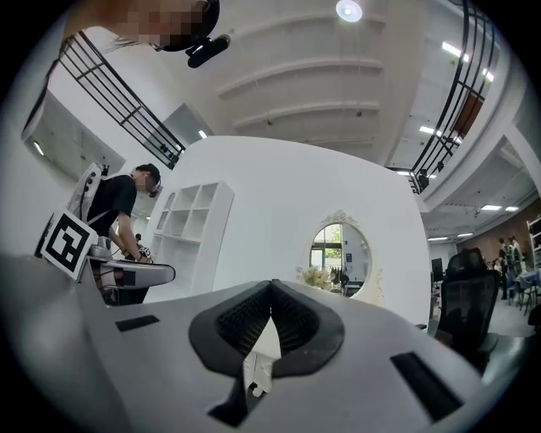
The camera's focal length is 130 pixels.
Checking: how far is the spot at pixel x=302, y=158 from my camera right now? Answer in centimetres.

136.0 cm

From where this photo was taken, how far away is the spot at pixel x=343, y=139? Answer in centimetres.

411.7 cm

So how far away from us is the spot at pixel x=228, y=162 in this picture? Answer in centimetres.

176.2 cm

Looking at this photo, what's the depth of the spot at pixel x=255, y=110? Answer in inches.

155.9 in

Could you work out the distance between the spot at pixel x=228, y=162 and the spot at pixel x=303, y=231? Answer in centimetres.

147.0 cm

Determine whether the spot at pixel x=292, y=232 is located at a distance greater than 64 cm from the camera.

yes

